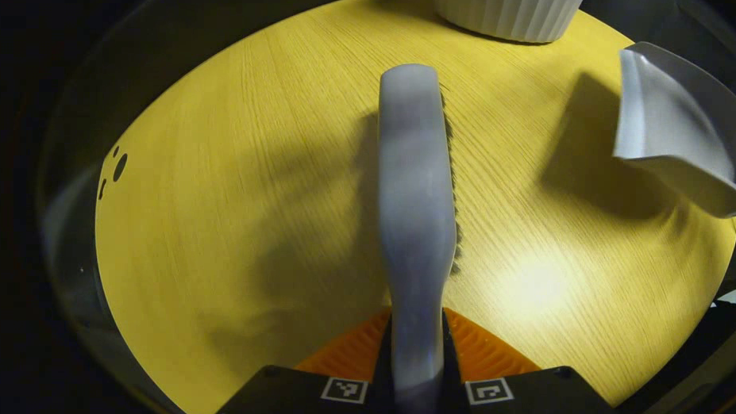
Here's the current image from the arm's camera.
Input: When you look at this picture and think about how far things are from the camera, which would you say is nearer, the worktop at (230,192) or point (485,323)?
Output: Point (485,323)
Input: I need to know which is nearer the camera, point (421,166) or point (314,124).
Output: Point (421,166)
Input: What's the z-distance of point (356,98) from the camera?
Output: ~15.2 cm
